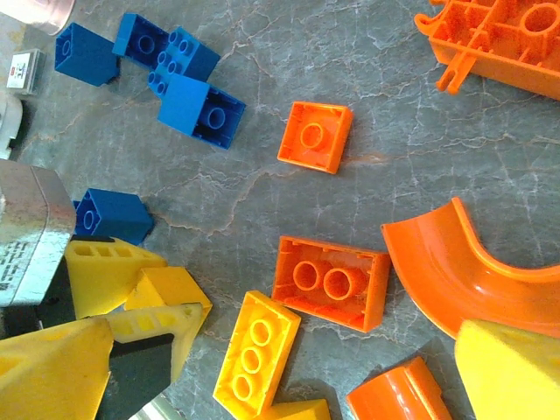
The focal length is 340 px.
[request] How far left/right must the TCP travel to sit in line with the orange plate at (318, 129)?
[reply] 0.017 metres to the right
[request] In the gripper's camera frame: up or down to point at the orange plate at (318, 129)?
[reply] up
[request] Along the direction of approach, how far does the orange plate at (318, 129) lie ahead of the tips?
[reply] 0.106 metres
